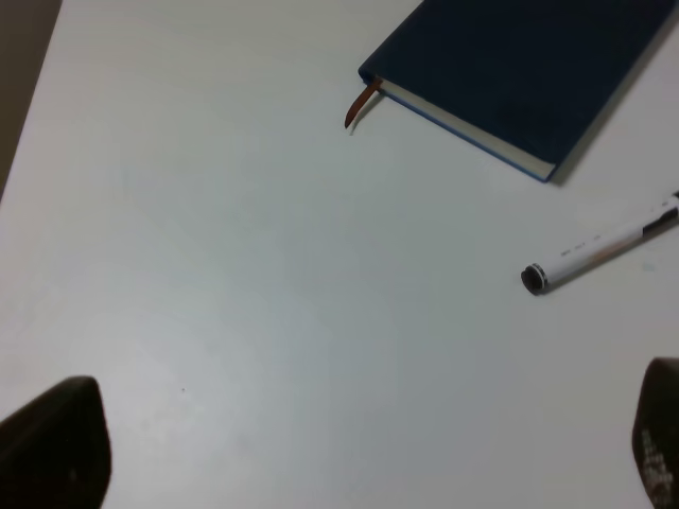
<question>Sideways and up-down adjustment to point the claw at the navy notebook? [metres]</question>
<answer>0.114 m to the right; 0.018 m up</answer>
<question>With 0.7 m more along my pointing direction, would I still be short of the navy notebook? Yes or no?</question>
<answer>No</answer>
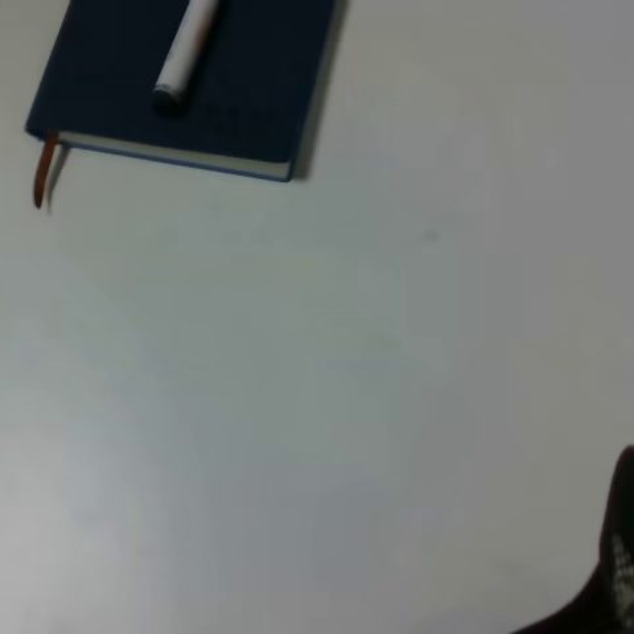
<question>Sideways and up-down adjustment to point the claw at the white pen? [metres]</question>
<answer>0.026 m to the left; 0.046 m up</answer>
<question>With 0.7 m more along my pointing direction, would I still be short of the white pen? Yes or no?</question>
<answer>No</answer>
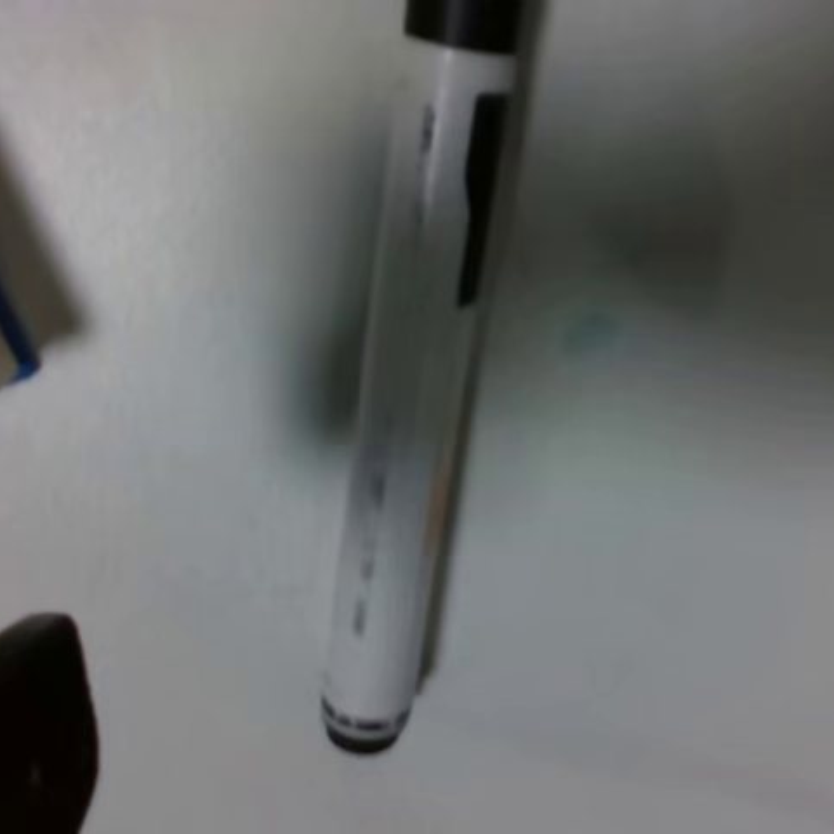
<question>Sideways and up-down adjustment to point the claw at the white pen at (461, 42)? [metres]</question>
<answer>0.005 m to the left; 0.069 m up</answer>
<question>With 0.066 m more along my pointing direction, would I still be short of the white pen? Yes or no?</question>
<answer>No</answer>
